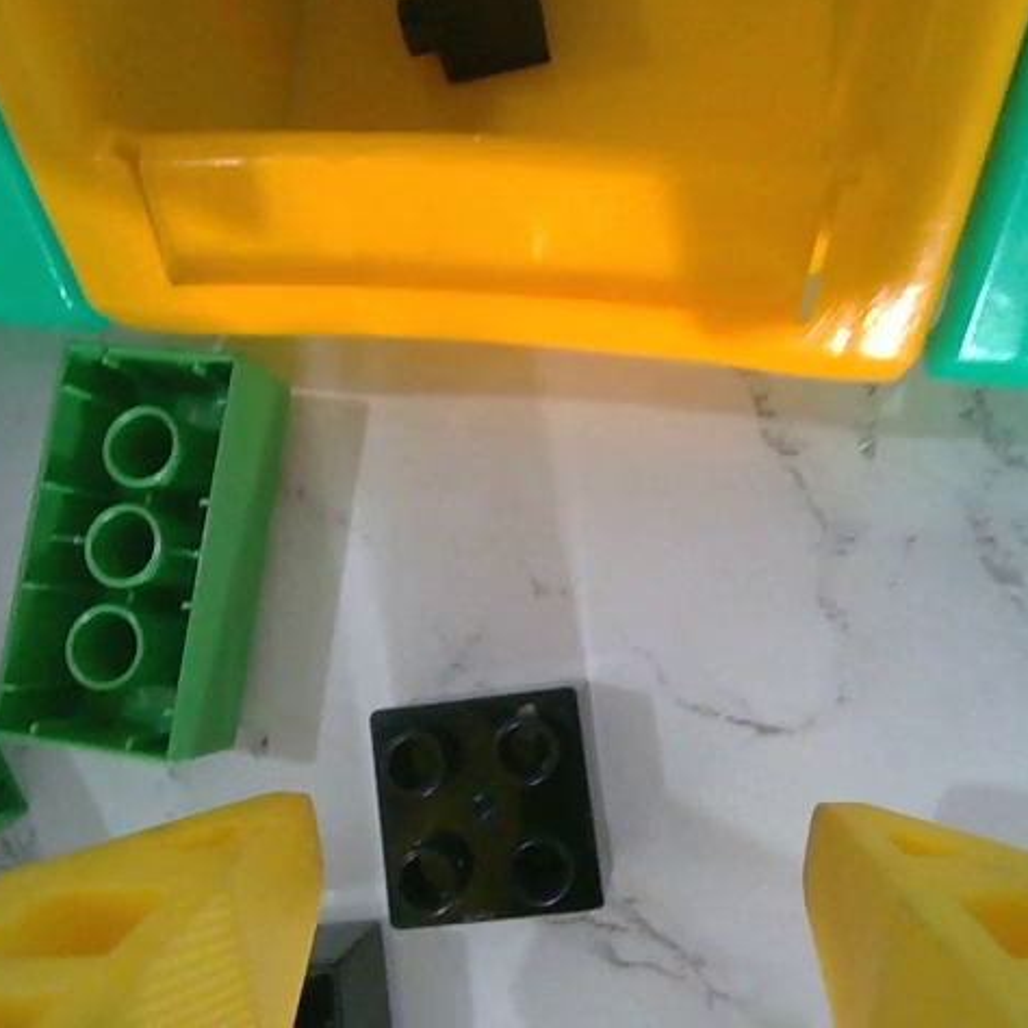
How wide does the hand have to open to take the small black plastic brick at (489,833) (centimeters)? Digits only.
3.1

Please tell me the depth of the small black plastic brick at (489,833) as seen from the camera. I need it in centimeters. Digits only.
12.1

Estimate depth: the orange-yellow bin at (729,176). I need it in centimeters. Digits only.
10.2

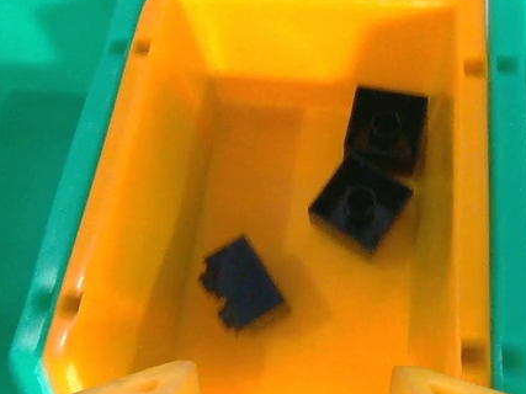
Please tell me the depth of the orange-yellow bin at (248,65) as seen from the camera. I need it in centimeters. Digits only.
21.0

Estimate depth: the small black plastic brick at (384,133). I need it in centimeters. Digits only.
20.8

